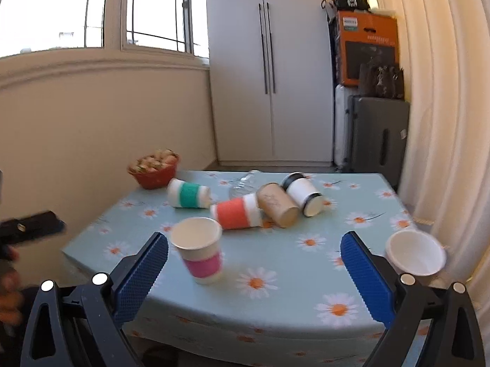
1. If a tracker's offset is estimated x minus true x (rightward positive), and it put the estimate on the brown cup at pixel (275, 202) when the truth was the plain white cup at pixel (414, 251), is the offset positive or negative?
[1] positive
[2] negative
2
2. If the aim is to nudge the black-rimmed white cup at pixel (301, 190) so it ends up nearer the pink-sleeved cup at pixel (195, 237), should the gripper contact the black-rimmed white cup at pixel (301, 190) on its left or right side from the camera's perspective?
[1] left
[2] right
2
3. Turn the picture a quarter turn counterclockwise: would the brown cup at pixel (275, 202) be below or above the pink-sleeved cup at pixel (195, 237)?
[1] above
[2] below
1
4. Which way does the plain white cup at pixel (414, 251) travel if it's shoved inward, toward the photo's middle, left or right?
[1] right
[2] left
2
